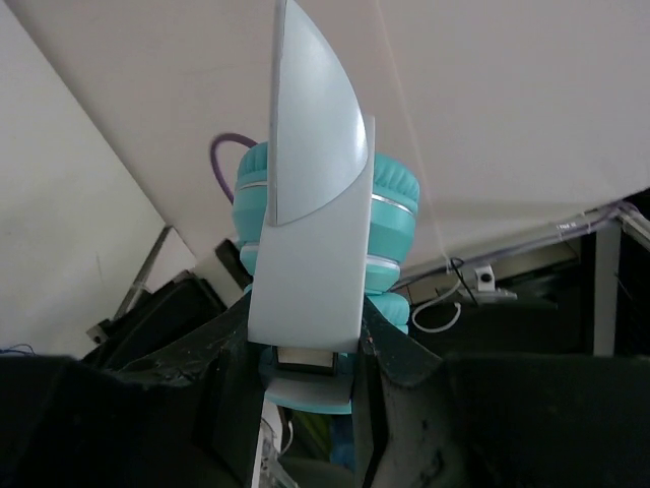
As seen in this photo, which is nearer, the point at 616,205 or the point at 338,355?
the point at 338,355

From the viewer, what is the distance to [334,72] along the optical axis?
100 mm

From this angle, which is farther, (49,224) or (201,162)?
(201,162)

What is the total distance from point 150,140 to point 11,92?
22.7 centimetres

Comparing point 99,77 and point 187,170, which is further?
point 187,170

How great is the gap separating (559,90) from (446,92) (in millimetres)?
196

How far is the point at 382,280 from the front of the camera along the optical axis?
0.143 metres

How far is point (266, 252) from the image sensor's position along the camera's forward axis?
0.336ft

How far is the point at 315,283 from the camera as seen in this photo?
0.100 metres

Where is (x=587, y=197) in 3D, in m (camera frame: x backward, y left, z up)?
(-0.811, -0.539, 0.102)

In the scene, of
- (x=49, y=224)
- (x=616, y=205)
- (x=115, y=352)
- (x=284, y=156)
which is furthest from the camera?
(x=616, y=205)

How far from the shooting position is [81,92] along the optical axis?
0.713m

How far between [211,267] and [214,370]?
8.42 inches

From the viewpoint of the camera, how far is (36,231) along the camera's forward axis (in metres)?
0.544

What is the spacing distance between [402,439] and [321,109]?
77 millimetres

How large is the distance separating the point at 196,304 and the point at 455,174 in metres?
0.648

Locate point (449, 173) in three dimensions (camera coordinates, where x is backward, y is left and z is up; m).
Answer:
(-0.782, -0.244, 0.146)

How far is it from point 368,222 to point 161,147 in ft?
2.534

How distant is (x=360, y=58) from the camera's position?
0.664 meters

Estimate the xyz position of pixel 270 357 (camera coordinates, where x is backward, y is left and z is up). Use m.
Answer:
(-0.108, 0.015, -0.030)

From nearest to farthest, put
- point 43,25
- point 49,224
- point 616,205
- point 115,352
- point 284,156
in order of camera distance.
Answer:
point 284,156, point 115,352, point 49,224, point 43,25, point 616,205

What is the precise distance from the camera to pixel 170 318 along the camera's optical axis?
257 millimetres

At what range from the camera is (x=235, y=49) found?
0.684 metres
